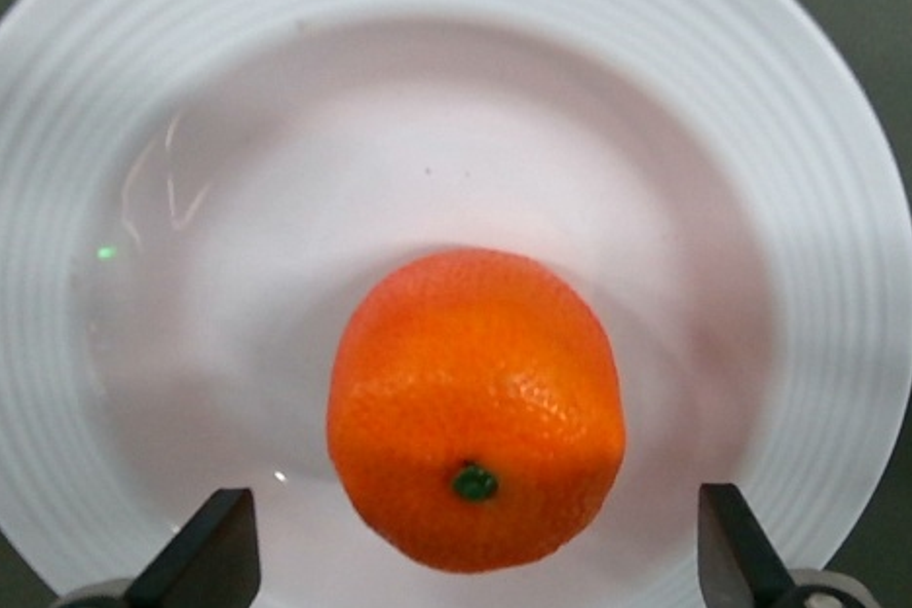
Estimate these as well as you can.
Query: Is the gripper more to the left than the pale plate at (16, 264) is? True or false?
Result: False.
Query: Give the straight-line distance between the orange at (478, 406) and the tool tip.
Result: 0.039 m.
